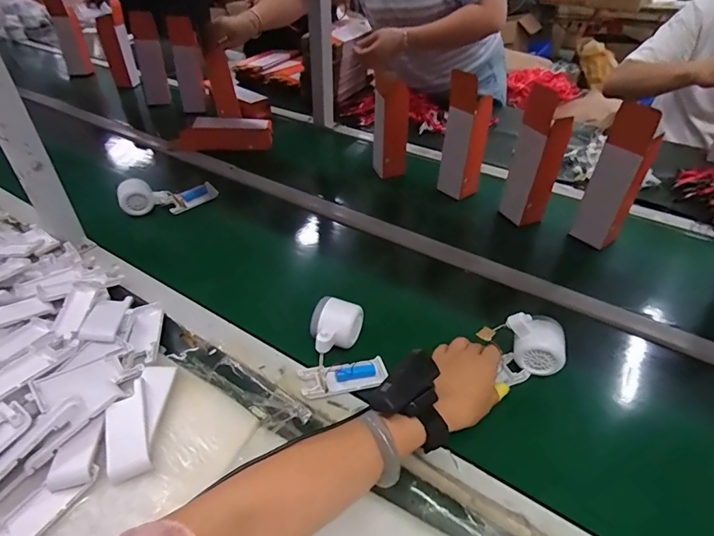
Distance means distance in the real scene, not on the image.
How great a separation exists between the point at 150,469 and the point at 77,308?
24.9 centimetres

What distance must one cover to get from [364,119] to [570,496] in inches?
37.92

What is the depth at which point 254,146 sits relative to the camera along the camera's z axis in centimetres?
104.6

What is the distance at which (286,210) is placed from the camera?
112.2 centimetres

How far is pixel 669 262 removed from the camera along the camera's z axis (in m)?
0.74

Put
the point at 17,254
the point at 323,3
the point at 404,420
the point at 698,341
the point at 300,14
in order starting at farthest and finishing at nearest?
the point at 300,14 → the point at 323,3 → the point at 17,254 → the point at 698,341 → the point at 404,420

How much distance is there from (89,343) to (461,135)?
2.240 ft

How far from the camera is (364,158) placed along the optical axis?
3.386 feet

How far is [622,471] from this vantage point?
685 mm

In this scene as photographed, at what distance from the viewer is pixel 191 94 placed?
131.2 centimetres

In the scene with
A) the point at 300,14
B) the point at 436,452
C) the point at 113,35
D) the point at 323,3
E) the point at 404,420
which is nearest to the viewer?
the point at 404,420

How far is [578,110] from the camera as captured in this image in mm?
1685

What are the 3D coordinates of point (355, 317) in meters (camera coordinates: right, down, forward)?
(-0.001, 0.063, 0.546)

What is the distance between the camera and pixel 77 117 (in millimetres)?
1154

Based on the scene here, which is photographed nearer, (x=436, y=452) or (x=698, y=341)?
(x=436, y=452)

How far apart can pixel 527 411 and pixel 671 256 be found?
368 millimetres

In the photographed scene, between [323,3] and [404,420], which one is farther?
[323,3]

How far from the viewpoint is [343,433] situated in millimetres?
365

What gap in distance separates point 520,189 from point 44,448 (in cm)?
76.5

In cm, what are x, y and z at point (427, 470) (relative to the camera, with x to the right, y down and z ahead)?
(7.2, 20.5, 43.5)

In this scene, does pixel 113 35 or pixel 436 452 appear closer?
pixel 436 452

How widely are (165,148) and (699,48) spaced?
1415 millimetres

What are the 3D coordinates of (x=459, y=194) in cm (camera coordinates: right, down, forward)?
(20.5, -14.7, 85.8)
